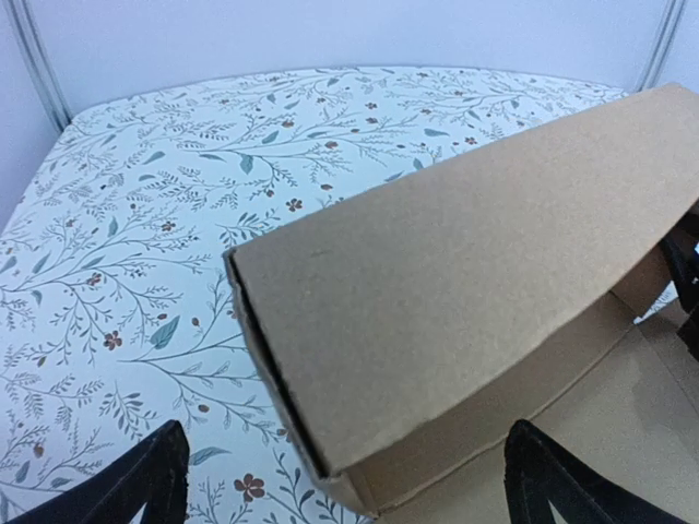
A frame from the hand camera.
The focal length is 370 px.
Question: which one closer to camera, the spot at pixel (104, 116) or the spot at pixel (538, 139)?
Answer: the spot at pixel (538, 139)

Question: which one closer to camera, the spot at pixel (56, 206) or the spot at pixel (461, 341)?
Answer: the spot at pixel (461, 341)

Question: which one closer to camera, the spot at pixel (660, 383) or the spot at pixel (531, 21)?
Answer: the spot at pixel (660, 383)

Question: Estimate the distance between the camera and the spot at pixel (144, 406).
Answer: 230 mm

Question: How far would I have to move to get from the spot at pixel (56, 206) to the spot at pixel (461, 341) in a straight line?
Answer: 487 mm

Question: Determine the distance from the spot at pixel (104, 116) to the spot at pixel (660, 383).
Answer: 795 mm

